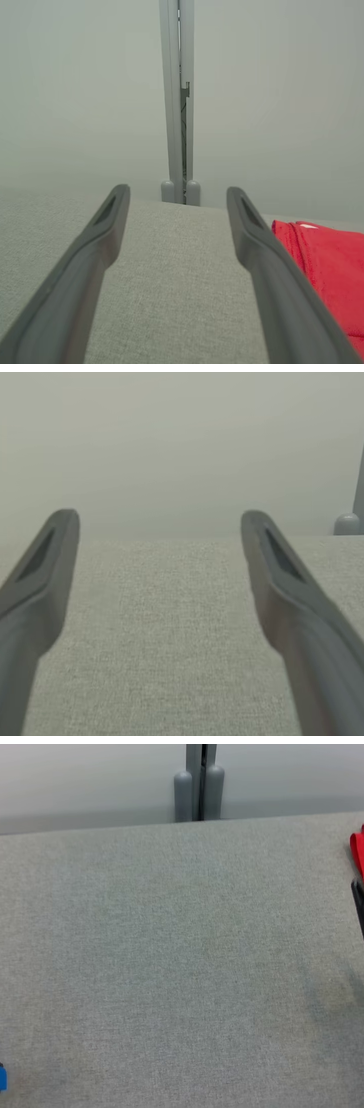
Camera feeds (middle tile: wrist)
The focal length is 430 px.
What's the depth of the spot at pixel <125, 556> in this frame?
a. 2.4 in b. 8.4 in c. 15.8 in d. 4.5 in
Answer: c. 15.8 in
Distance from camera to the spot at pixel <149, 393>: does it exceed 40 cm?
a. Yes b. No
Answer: a. Yes
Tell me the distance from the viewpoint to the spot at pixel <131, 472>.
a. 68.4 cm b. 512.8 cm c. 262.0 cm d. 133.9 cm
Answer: a. 68.4 cm
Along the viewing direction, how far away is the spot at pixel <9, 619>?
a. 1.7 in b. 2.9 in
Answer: b. 2.9 in
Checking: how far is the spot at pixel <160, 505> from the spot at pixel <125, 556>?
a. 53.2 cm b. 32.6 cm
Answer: b. 32.6 cm
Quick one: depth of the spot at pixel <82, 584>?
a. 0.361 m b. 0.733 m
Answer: a. 0.361 m
